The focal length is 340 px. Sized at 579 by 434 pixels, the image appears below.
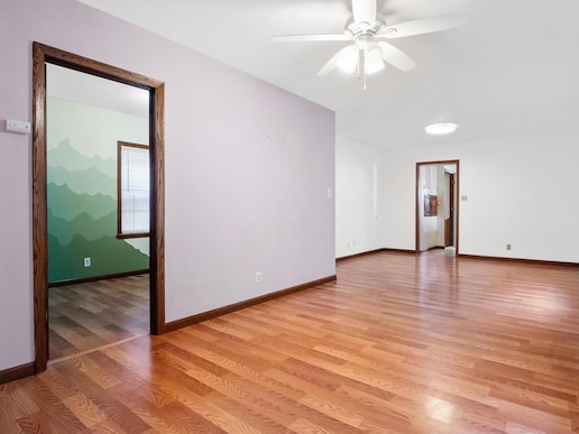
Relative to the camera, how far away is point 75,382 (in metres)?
2.15

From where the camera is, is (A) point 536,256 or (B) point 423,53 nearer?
(B) point 423,53

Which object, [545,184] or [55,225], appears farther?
[545,184]

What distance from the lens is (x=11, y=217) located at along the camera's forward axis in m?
2.18

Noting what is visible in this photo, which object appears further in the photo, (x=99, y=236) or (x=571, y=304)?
(x=99, y=236)

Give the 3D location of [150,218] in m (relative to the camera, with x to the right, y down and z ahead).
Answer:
(-1.19, 0.01, 2.94)

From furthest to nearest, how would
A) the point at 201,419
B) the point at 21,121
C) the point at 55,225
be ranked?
the point at 55,225, the point at 21,121, the point at 201,419

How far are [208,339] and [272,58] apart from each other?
104 inches

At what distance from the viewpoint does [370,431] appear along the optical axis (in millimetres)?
1638

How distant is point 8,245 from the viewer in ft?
7.10

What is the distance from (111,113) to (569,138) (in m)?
7.87

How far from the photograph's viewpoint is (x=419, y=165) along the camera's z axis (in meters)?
7.86

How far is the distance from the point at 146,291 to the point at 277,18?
3679 millimetres

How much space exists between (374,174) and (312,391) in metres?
6.85

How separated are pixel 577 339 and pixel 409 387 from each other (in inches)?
69.6

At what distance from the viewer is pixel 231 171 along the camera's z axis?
354 cm

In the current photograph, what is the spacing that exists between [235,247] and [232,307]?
24.8 inches

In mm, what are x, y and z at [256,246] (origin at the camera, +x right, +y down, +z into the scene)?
(-371, 329, 3843)

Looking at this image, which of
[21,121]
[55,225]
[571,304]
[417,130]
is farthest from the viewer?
[417,130]

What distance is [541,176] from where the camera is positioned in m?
6.37

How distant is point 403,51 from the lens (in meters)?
3.06

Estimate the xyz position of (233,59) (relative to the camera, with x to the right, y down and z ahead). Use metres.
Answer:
(-0.55, -1.55, 3.34)

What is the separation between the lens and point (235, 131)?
3576 mm
